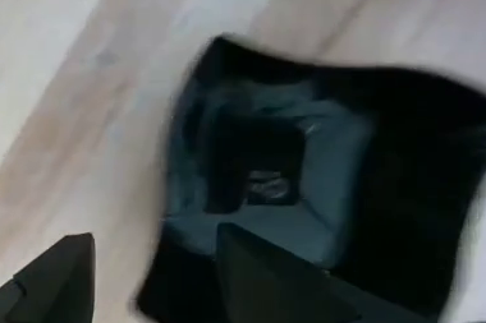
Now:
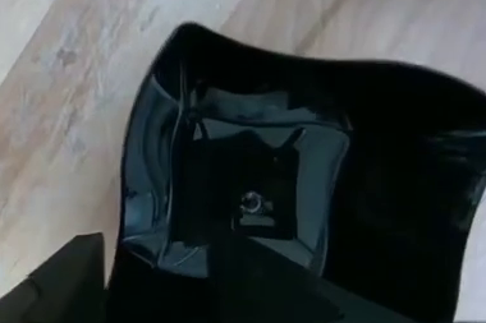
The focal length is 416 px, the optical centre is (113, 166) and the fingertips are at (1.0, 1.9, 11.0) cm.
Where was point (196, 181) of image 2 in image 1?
[226, 170]
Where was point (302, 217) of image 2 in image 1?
[322, 202]
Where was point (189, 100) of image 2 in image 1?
[220, 100]
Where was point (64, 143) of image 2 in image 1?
[106, 135]
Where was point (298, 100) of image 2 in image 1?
[321, 97]
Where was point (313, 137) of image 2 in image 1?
[334, 130]
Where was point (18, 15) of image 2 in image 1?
[63, 22]
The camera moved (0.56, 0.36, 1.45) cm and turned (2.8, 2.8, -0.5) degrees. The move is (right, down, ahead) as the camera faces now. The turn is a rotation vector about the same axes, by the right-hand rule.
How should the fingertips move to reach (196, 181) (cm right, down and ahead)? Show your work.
Same point in image 1: (226, 170)
Lens distortion: small, but the shift is too small to rely on once the turn is undone
Estimated depth ≈ 11.3 cm
Right of the camera = (x - centre x) * depth / focal length = (196 - 113) * 11.3 / 416 = 2.3 cm
Down from the camera = (y - centre y) * depth / focal length = (181 - 166) * 11.3 / 416 = 0.4 cm
Offset = (right, down, depth) - fingertips = (2.3, 0.4, 11.3) - (1.0, 1.9, 11.0) = (1.3, -1.5, 0.3) cm
Between the fingers? maybe
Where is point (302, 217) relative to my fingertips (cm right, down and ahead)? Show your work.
Same point in image 1: (322, 202)
Lens distortion: small
Corrected for the turn = (322, 202) rotated by (-2.8, -2.8, 0.5) degrees = (298, 223)
Shift in y = 223 - 217 = 6 px, too small to triangulate
Estimated depth ≈ 11.3 cm
Right of the camera = (x - centre x) * depth / focal length = (302 - 113) * 11.3 / 416 = 5.1 cm
Down from the camera = (y - centre y) * depth / focal length = (217 - 166) * 11.3 / 416 = 1.4 cm
Offset = (right, down, depth) - fingertips = (5.1, 1.4, 11.3) - (1.0, 1.9, 11.0) = (4.1, -0.5, 0.3) cm
Between the fingers? maybe
